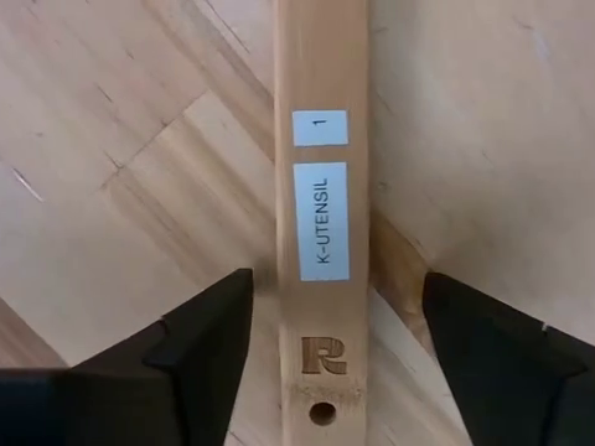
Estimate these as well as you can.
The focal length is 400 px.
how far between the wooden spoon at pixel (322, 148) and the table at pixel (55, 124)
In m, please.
0.064
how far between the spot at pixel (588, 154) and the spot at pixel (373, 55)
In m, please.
0.053
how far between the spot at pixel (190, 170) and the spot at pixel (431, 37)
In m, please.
0.061
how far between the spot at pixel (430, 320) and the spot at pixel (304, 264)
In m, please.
0.037
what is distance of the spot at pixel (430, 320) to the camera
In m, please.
0.101
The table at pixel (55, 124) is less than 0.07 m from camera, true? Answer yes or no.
No
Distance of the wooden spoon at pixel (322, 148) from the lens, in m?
0.084
